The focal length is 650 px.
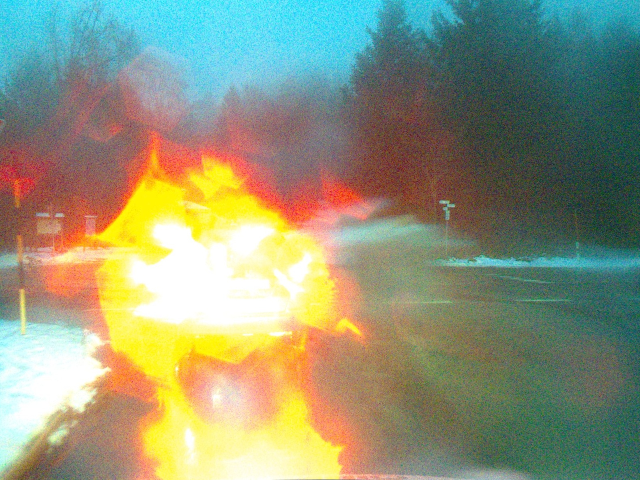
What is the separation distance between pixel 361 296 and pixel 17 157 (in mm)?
8176

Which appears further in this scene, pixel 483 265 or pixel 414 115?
pixel 414 115

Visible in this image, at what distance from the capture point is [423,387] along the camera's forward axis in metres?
6.41

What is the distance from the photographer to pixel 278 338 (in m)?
8.08

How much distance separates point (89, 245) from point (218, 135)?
13569mm

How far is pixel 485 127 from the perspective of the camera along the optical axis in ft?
137

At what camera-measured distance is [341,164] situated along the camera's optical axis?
48.4 m

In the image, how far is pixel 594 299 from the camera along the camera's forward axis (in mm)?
14476

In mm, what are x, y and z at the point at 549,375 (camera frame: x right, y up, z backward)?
(2496, -1400, -7032)

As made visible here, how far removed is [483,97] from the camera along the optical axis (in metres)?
45.0

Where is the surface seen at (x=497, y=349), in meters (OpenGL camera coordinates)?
(2.31, -1.36, -8.42)

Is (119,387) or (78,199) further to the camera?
(78,199)

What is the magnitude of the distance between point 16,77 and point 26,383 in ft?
16.3

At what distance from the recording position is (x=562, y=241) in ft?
116

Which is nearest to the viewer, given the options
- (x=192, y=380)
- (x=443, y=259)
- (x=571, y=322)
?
(x=192, y=380)

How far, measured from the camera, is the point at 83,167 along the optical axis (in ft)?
135

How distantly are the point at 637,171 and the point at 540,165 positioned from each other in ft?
22.7

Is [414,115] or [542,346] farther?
[414,115]

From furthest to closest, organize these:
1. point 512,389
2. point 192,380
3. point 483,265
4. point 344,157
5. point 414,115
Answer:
1. point 344,157
2. point 414,115
3. point 483,265
4. point 192,380
5. point 512,389

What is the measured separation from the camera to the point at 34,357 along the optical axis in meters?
6.93

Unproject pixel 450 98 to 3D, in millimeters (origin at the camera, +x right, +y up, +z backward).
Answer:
(8734, 9037, -43217)

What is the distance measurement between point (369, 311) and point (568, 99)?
3789cm

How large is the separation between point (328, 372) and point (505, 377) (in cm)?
191
